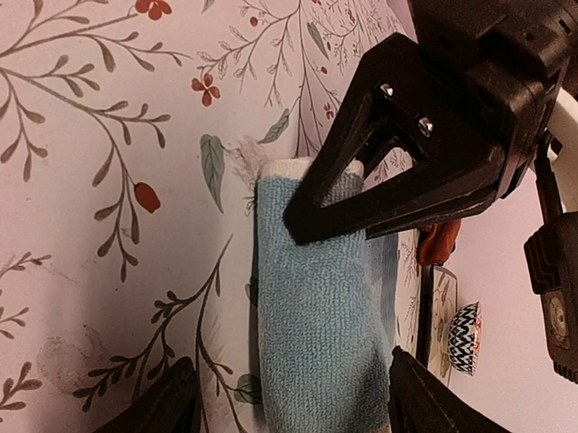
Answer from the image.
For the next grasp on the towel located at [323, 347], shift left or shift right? right
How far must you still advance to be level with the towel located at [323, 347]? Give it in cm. 1.1 cm
